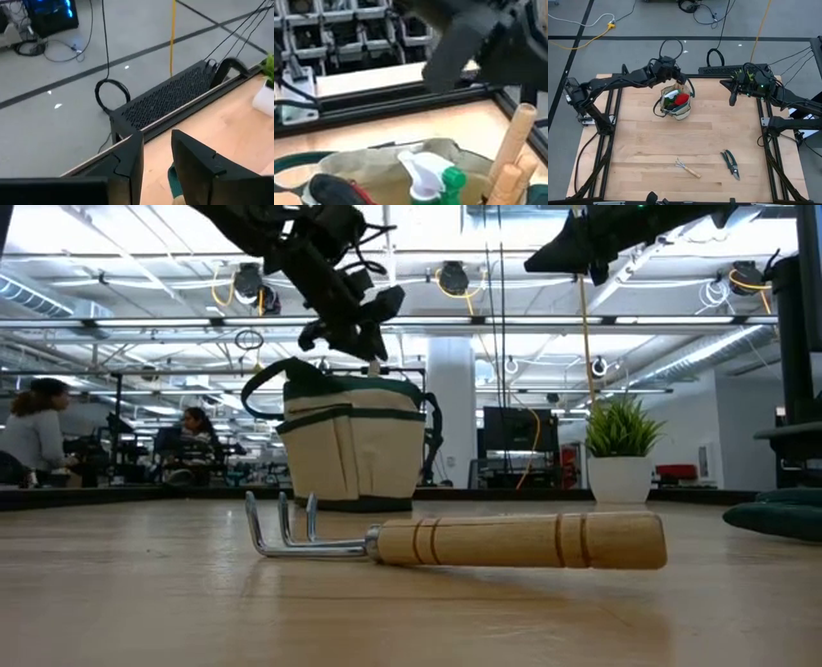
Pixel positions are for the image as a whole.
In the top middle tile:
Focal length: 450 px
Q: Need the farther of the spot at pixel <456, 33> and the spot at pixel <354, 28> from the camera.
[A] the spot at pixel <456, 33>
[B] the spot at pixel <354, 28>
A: [B] the spot at pixel <354, 28>
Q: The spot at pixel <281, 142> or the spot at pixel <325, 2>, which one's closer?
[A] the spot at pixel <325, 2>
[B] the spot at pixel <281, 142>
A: [B] the spot at pixel <281, 142>
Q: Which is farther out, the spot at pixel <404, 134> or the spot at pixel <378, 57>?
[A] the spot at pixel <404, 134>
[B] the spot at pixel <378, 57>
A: [B] the spot at pixel <378, 57>
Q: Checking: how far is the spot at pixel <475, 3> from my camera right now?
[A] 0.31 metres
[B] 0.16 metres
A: [A] 0.31 metres
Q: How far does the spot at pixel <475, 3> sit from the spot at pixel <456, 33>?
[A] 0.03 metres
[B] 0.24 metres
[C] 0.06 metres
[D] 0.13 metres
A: [C] 0.06 metres
